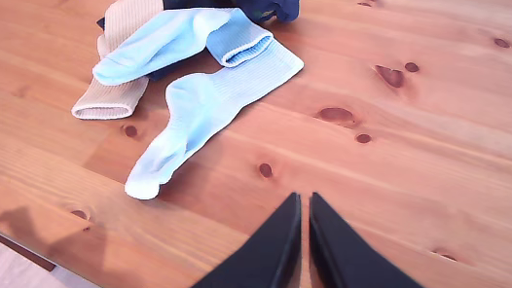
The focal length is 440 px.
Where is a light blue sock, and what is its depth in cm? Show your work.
Pixel: (205, 102)
Endpoints: (134, 165), (276, 40)
Span in pixels = sqrt((276 - 134)^2 + (165 - 40)^2) = 189 px
True span ≈ 20.8 cm
Distance = focal length * true span / span in pixels = 440 * 20.8 / 189 = 48.4 cm
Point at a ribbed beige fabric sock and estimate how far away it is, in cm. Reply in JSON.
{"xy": [140, 2], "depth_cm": 51.6}
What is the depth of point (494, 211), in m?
0.378
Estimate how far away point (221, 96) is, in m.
0.478
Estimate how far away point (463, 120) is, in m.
0.437
